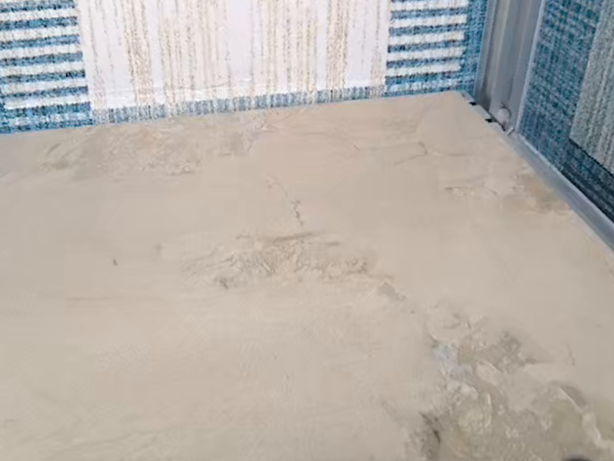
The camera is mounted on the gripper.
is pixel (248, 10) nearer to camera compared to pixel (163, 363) No
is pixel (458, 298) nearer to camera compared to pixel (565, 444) No
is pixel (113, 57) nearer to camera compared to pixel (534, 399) No
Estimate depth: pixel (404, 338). Roughly 0.300 meters
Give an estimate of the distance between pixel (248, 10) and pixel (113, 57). Roughly 0.116 meters
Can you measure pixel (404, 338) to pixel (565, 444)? Roughly 0.075 meters
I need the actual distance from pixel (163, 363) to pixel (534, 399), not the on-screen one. Roughly 0.163 meters
